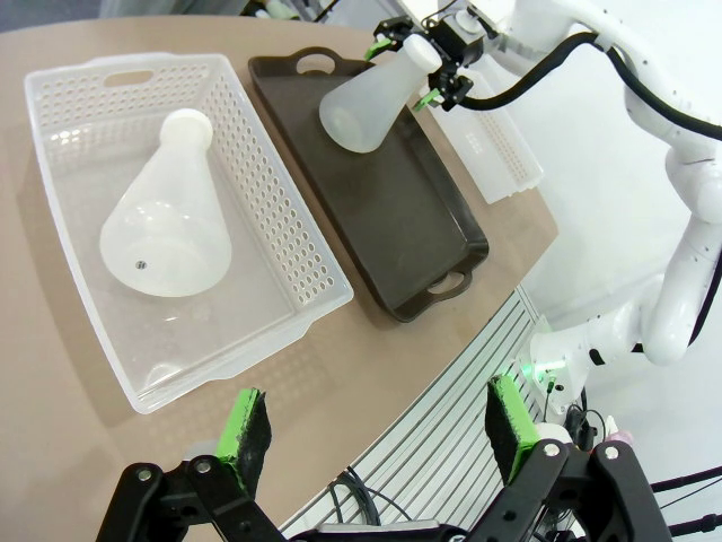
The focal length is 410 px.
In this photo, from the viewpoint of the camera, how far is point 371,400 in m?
0.430

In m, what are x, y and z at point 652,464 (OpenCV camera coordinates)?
(1.394, 0.894, 1.445)

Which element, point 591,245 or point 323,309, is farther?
point 591,245

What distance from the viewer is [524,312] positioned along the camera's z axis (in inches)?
38.95

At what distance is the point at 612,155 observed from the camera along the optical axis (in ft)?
4.310

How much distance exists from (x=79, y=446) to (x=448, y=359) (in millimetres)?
443

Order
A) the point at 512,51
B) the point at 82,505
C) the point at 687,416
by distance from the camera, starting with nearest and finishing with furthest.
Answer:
the point at 82,505 < the point at 512,51 < the point at 687,416

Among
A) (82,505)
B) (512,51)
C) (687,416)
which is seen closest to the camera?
(82,505)

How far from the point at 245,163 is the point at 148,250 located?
0.156m

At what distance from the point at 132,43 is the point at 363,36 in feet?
1.578

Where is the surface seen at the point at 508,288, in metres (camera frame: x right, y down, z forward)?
(0.265, 0.020, 0.702)

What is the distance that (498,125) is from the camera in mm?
843

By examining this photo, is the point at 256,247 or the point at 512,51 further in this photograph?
the point at 512,51

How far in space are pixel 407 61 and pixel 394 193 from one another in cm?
19.4

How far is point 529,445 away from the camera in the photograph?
98 millimetres

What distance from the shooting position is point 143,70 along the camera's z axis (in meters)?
0.310

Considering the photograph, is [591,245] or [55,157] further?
[591,245]

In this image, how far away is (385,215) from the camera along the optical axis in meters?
0.549

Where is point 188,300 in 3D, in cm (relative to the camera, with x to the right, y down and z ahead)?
(-15.3, 2.1, 34.4)

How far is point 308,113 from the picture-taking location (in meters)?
0.528

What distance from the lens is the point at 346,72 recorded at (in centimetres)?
61.5

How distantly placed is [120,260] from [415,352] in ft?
1.160

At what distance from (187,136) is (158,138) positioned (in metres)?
0.061
